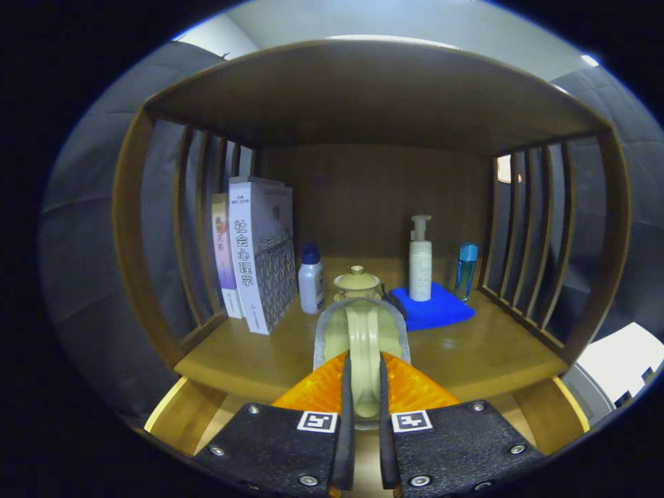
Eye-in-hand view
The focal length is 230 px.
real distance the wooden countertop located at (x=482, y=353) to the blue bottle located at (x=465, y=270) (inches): 7.4
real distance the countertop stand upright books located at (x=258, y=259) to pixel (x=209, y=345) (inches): 6.7
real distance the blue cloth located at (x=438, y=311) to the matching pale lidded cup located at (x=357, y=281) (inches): 5.8
